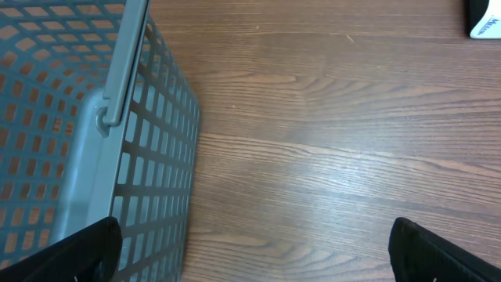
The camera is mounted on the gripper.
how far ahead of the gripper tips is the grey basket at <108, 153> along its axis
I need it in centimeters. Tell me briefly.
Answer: The grey basket at <108, 153>: 9.0 centimetres.
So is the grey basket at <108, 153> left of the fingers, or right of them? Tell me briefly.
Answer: Confirmed: left.
